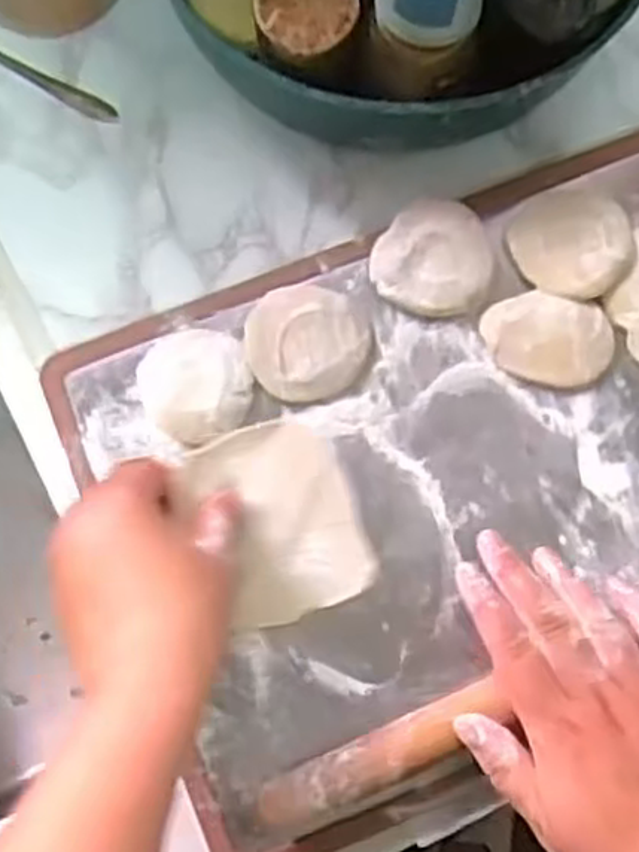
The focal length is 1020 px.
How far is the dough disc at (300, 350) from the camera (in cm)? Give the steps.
Opposite edges: (242, 343), (372, 343)
Actual size ≈ 6.9 cm
Size in the image = 372 - 242 = 130 px
Depth = focal length · actual size / size in the image = 1020 · 6.9 / 130 = 54.1 cm
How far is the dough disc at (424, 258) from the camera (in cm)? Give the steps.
Opposite edges: (368, 262), (495, 261)
Actual size ≈ 6.8 cm
Size in the image = √((495 - 368)² + (262 - 261)²) = 127 px
Depth = focal length · actual size / size in the image = 1020 · 6.8 / 127 = 54.6 cm
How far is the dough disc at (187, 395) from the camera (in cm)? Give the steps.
Opposite edges: (195, 328), (195, 447)
Actual size ≈ 6.2 cm
Size in the image = 447 - 328 = 119 px
Depth = focal length · actual size / size in the image = 1020 · 6.2 / 119 = 53.1 cm
